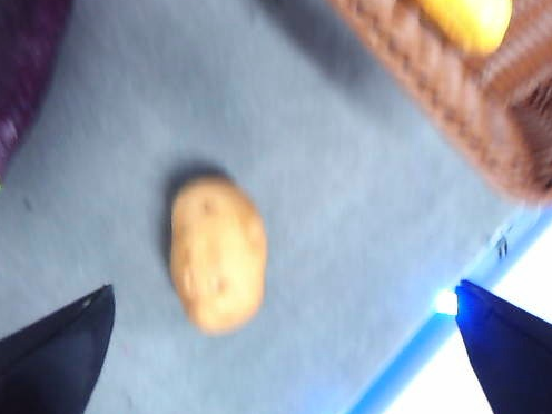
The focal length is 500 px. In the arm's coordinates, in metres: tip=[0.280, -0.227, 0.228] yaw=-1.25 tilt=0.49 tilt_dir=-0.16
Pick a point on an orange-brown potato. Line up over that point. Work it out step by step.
Orange-brown potato: pixel (217, 252)
Going straight down, the gripper lands at: (218, 265)
Gap right in the picture: about -0.001 m
Gap up in the picture: about 0.008 m
Picture right, in the arm's axes = (cos(yaw), sin(yaw)) = (cos(-1.25), sin(-1.25)) = (0.315, -0.949)
Picture up, in the arm's axes = (-sin(yaw), cos(yaw)) = (0.949, 0.315)
Move = gap right * picture right + gap up * picture up = -0.001 * (0.315, -0.949) + 0.008 * (0.949, 0.315) = (0.007, 0.003) m
Goal = tip + move = (0.280, -0.227) + (0.007, 0.003) = (0.287, -0.224) m
Length of the move = sqrt(0.007^2 + 0.003^2) = 0.008 m
Lined up before the move (within 0.02 m)? 0.008 < 0.02, so yes
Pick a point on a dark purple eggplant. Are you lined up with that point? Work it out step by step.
Dark purple eggplant: pixel (9, 65)
Going straight down, the gripper lands at: (218, 265)
Gap right in the picture: about -0.115 m
Gap up in the picture: about 0.114 m
Picture right, in the arm's axes = (cos(yaw), sin(yaw)) = (cos(-1.25), sin(-1.25)) = (0.315, -0.949)
Picture up, in the arm's axes = (-sin(yaw), cos(yaw)) = (0.949, 0.315)
Move = gap right * picture right + gap up * picture up = -0.115 * (0.315, -0.949) + 0.114 * (0.949, 0.315) = (0.072, 0.145) m
Goal = tip + move = (0.280, -0.227) + (0.072, 0.145) = (0.352, -0.082) m
Length of the move = sqrt(0.072^2 + 0.145^2) = 0.162 m
Lined up (within 0.02 m)? 0.162 >= 0.02, so no
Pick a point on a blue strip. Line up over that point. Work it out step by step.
Blue strip: pixel (411, 374)
Going straight down, the gripper lands at: (218, 265)
Gap right in the picture: about 0.152 m
Gap up in the picture: about -0.088 m
Picture right, in the arm's axes = (cos(yaw), sin(yaw)) = (cos(-1.25), sin(-1.25)) = (0.315, -0.949)
Picture up, in the arm's axes = (-sin(yaw), cos(yaw)) = (0.949, 0.315)
Move = gap right * picture right + gap up * picture up = 0.152 * (0.315, -0.949) + (-0.088) * (0.949, 0.315) = (-0.036, -0.172) m
Goal = tip + move = (0.280, -0.227) + (-0.036, -0.172) = (0.244, -0.399) m
Length of the move = sqrt((-0.036)^2 + (-0.172)^2) = 0.176 m
Lined up before the move (within 0.02 m)? 0.176 >= 0.02, so no
